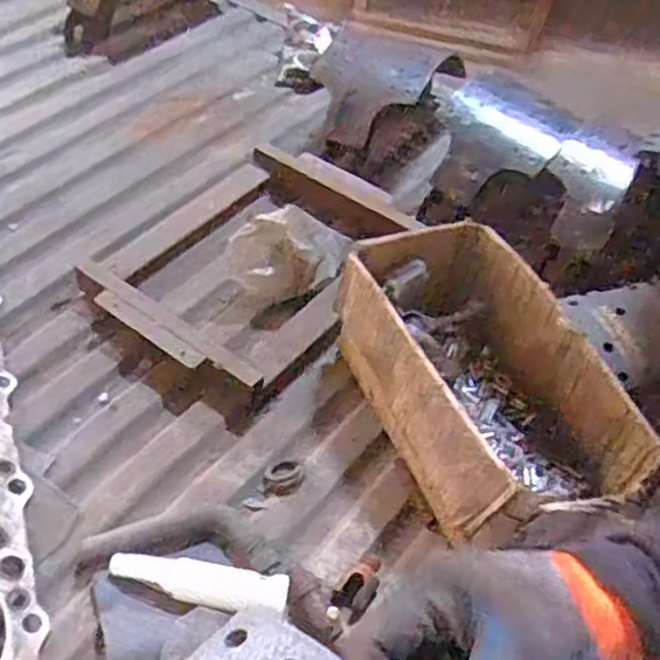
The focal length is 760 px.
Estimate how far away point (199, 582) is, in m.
0.799
